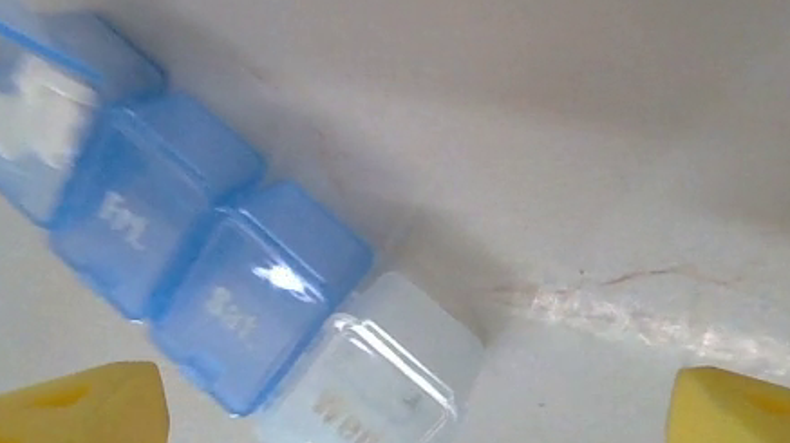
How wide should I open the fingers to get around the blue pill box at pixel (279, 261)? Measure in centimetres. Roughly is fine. 3
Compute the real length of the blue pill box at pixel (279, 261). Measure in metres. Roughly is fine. 0.04
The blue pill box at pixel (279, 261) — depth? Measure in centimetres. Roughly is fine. 13
